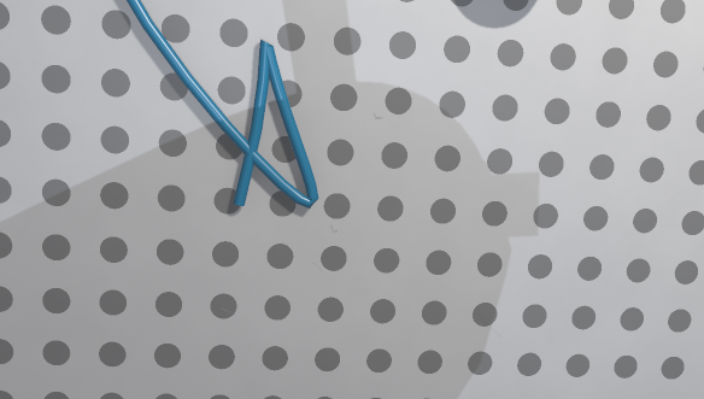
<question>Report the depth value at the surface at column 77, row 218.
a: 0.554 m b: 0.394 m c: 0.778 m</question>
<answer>b</answer>
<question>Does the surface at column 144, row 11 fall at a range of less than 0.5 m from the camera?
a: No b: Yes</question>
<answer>b</answer>
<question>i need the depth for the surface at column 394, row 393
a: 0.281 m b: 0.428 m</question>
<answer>b</answer>
